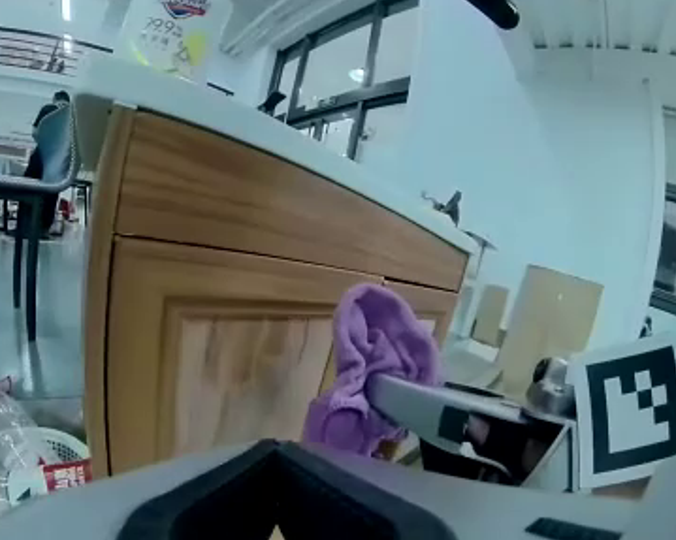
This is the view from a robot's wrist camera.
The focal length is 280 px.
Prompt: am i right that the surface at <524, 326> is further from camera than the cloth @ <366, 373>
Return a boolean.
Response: true

